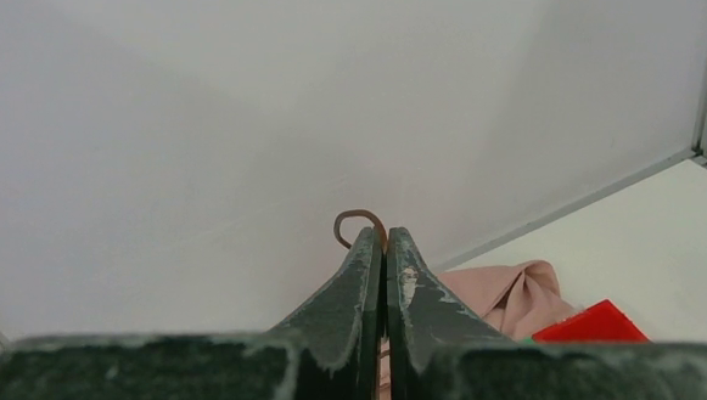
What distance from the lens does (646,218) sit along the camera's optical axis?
86.9 cm

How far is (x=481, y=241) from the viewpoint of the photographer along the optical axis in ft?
3.04

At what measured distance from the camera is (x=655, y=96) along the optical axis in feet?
2.90

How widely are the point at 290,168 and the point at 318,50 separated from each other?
166 mm

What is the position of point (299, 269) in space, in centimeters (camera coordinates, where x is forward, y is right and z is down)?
(82.2, -8.1, 10.5)

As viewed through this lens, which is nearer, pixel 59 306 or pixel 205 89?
pixel 205 89

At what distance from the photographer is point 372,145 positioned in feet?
2.45

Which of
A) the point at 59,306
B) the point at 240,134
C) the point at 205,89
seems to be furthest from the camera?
the point at 59,306

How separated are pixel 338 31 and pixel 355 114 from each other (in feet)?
0.39

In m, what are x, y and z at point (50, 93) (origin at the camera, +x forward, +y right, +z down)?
(0.577, -0.322, -0.115)

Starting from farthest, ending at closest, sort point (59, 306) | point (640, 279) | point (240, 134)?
point (640, 279) > point (59, 306) > point (240, 134)

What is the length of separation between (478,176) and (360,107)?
254mm

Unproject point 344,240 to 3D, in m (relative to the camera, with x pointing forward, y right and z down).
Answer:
(0.819, -0.012, 0.061)

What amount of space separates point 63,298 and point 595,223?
0.82m

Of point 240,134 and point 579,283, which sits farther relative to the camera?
point 579,283

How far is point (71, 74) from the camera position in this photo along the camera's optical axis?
57.4 cm

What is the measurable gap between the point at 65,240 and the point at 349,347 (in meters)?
0.70

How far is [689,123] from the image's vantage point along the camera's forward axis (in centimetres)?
95.5

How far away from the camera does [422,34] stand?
67.7 centimetres

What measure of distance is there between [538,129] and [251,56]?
0.48 meters

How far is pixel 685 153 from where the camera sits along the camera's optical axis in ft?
3.23

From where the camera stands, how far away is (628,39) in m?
0.80

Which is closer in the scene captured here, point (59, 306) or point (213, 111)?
point (213, 111)
